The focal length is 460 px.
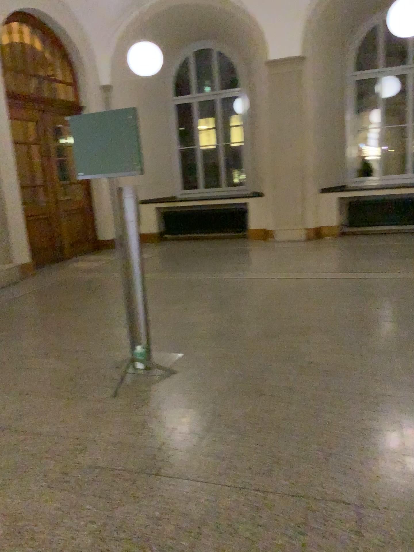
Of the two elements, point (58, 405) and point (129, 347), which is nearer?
point (58, 405)

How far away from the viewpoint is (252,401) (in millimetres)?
2805

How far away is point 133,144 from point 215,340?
179 cm

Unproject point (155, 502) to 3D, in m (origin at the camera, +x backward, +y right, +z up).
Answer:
(-1.99, -0.22, -1.01)

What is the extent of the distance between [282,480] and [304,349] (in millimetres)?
1570

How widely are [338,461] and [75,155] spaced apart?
2.40 m

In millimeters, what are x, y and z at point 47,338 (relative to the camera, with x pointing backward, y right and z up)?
(-4234, -1463, -633)

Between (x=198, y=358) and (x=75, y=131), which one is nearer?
(x=75, y=131)

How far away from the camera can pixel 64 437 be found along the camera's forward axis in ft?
8.36

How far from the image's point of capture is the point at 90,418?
273 centimetres

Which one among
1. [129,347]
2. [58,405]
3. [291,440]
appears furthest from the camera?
[129,347]

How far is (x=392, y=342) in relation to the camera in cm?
355

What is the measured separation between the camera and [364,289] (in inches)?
195

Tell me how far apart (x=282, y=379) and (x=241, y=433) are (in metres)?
0.69

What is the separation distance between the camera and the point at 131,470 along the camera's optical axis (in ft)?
7.30

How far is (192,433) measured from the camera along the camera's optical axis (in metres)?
2.50

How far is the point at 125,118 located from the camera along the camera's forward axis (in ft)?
9.48

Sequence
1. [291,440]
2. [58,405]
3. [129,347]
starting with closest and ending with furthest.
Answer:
[291,440] < [58,405] < [129,347]

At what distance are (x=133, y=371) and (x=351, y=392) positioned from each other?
4.94 feet

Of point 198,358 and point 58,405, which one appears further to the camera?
point 198,358

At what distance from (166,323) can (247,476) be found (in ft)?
7.94

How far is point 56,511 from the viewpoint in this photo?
6.49 ft

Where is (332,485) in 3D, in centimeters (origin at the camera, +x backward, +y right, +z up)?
(-202, 55, -95)
